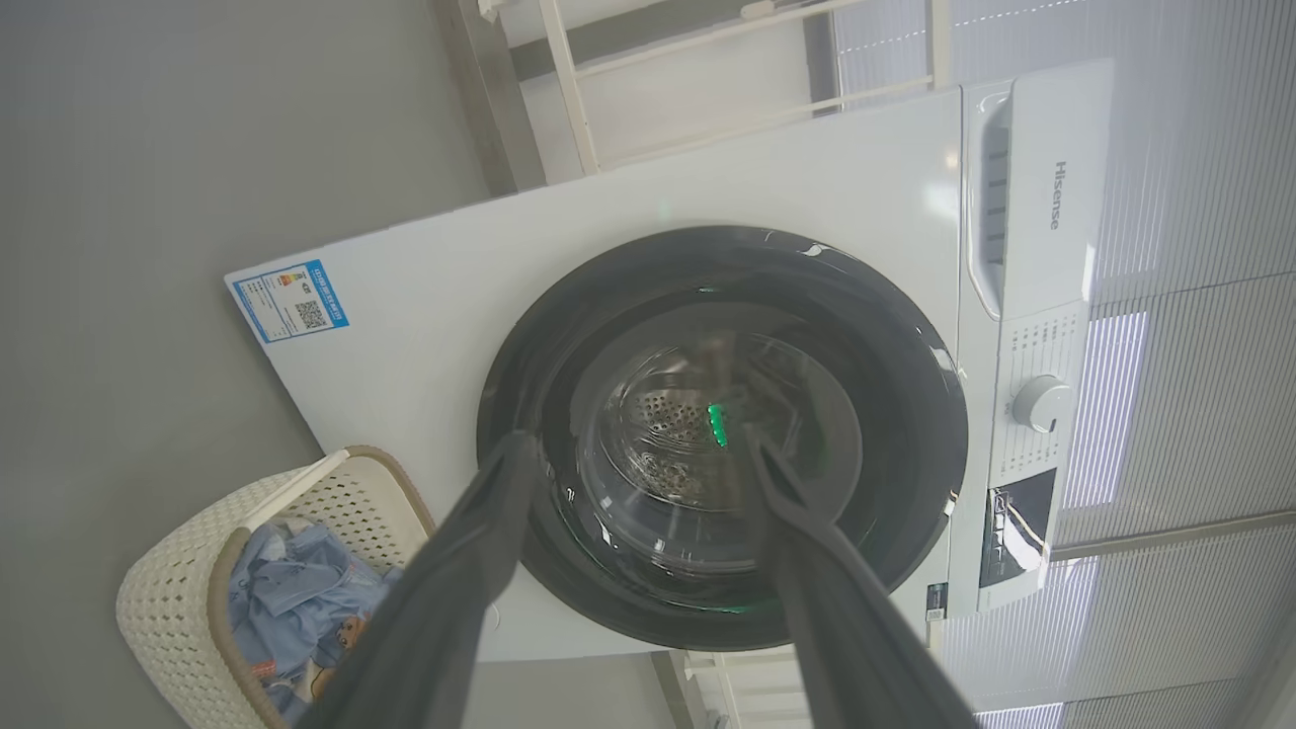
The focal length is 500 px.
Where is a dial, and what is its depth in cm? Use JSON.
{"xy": [1042, 404], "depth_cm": 44.4}
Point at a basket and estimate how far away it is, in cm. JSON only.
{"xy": [163, 629], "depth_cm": 33.1}
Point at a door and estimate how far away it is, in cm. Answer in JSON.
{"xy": [911, 405], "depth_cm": 43.8}
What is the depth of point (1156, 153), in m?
1.004
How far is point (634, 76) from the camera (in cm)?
109.2
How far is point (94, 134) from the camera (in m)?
0.399
